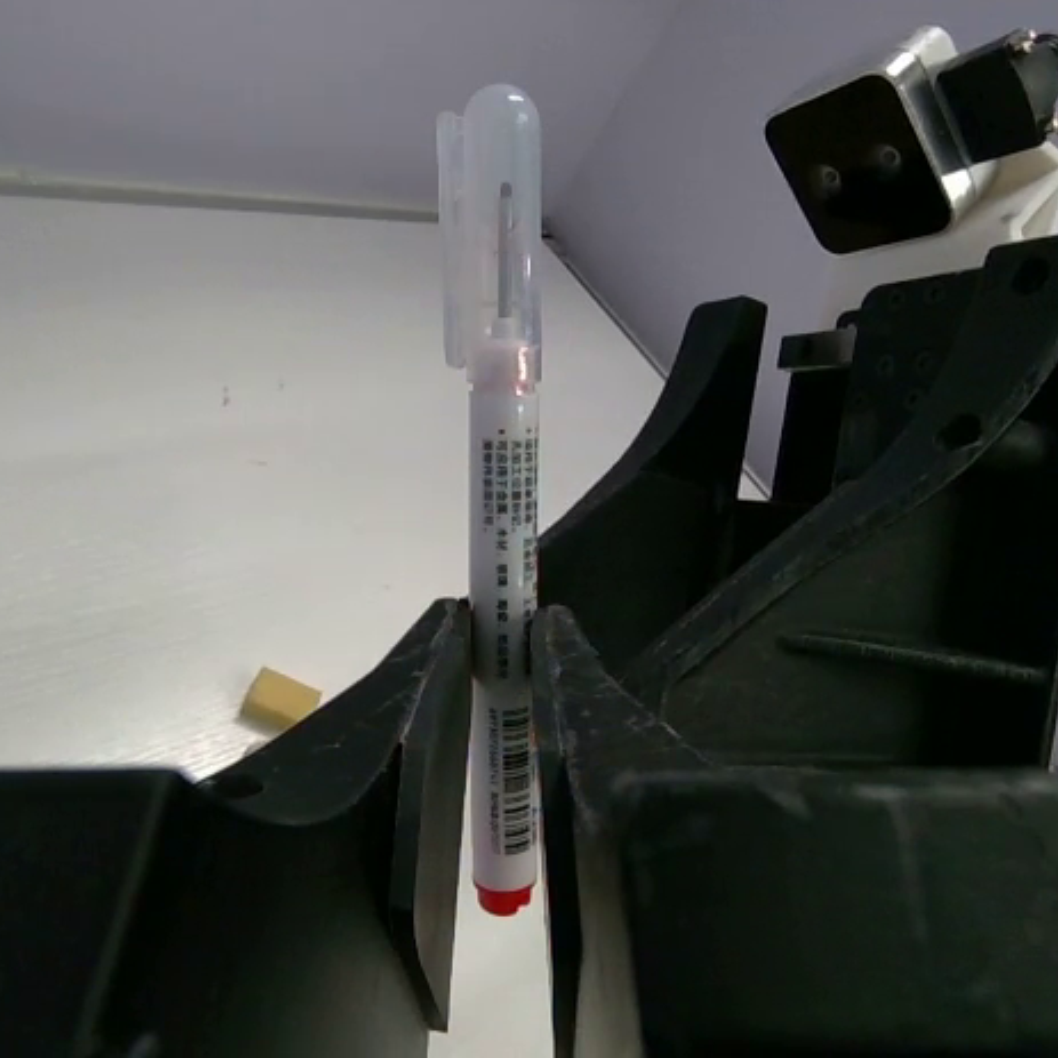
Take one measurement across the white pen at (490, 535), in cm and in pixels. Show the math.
Physical size ≈ 13.2 cm
Edge pixels: (490, 87), (490, 912)
Apparent size = 912 - 87 = 825 px
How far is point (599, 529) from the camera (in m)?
0.20
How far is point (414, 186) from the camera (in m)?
0.87
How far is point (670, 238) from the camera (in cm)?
92.1
